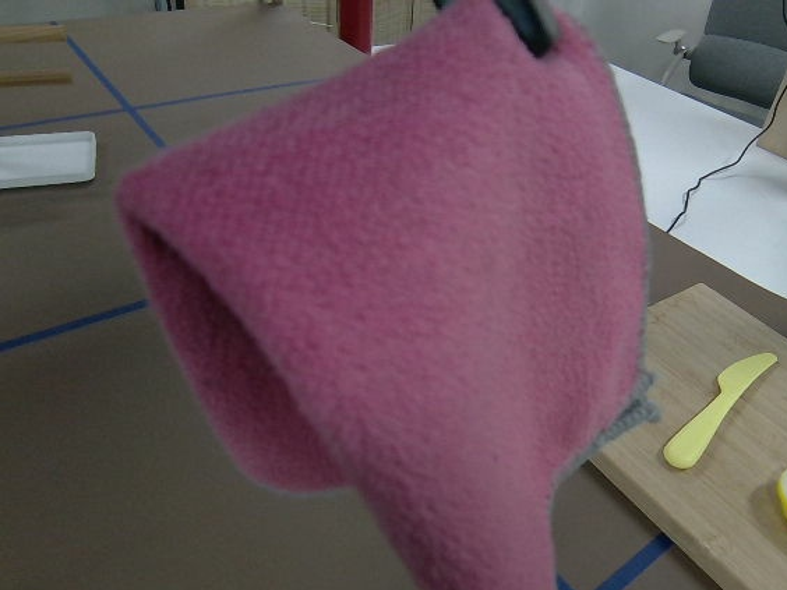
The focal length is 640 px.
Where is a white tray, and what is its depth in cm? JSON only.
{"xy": [57, 156], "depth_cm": 71.1}
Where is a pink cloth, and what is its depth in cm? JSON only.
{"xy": [395, 264], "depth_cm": 10.6}
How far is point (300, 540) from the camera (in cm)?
38.9
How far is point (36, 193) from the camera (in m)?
0.66
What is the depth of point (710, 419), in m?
0.47
